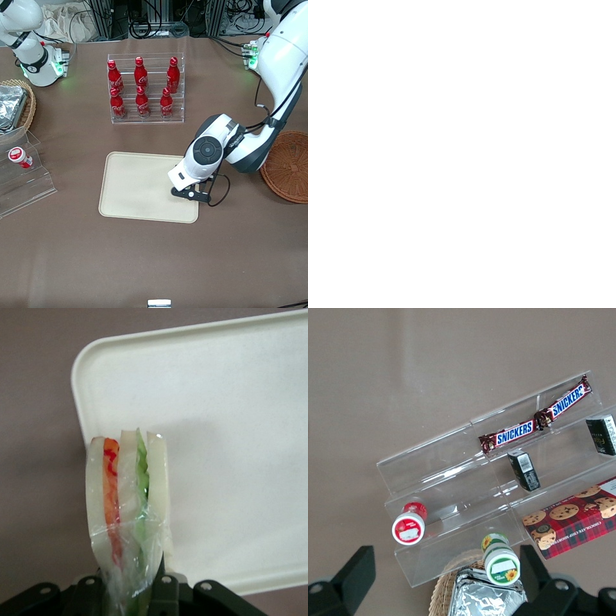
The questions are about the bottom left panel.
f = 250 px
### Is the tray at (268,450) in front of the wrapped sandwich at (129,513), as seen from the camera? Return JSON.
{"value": false}

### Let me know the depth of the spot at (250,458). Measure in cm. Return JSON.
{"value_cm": 23.9}

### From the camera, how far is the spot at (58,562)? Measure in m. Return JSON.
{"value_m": 0.264}

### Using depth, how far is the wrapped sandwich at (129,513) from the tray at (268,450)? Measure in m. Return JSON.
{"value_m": 0.170}

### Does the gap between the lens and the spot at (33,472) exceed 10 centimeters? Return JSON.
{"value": true}

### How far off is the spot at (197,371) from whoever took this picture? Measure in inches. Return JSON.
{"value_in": 8.7}

